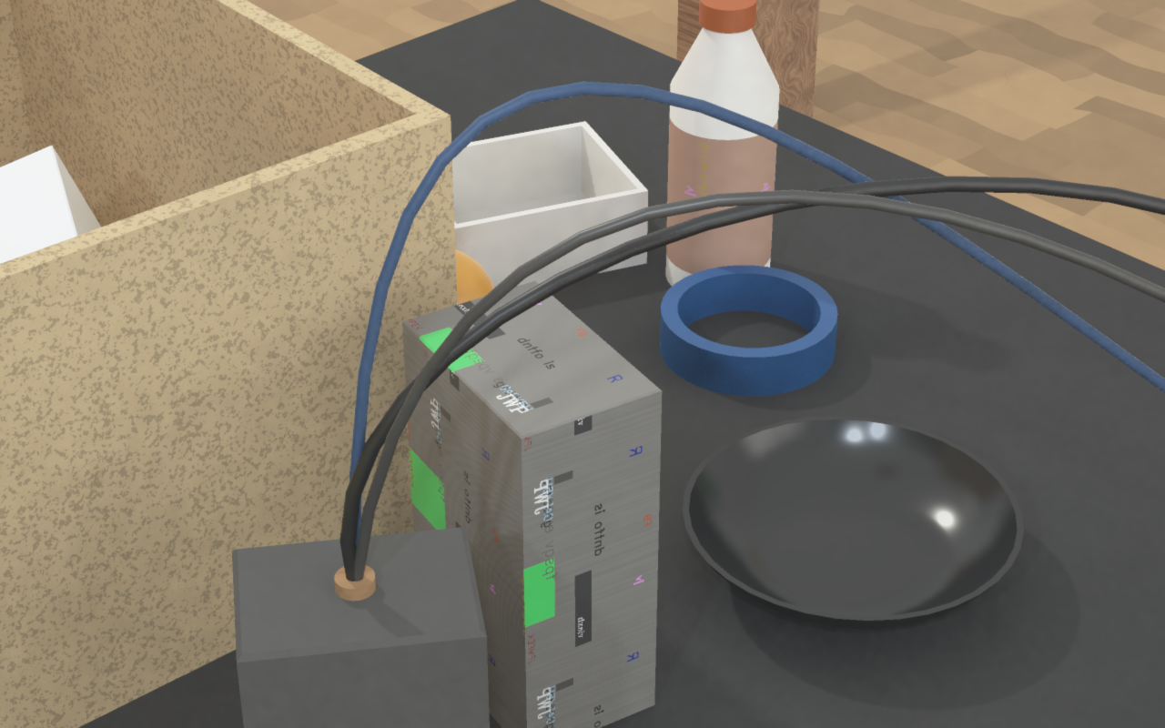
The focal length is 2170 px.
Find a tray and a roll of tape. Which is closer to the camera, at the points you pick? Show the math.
Tray: at (537, 184), depth ≈ 129.1 cm
Roll of tape: at (748, 362), depth ≈ 111.4 cm
Compare the depths: 111.4 < 129.1
Closer: roll of tape
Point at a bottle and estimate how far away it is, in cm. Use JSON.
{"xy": [720, 146], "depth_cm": 115.2}
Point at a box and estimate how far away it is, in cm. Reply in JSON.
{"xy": [546, 507], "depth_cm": 83.4}
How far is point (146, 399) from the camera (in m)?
0.864
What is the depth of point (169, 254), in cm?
84.1
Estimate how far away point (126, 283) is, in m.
0.833
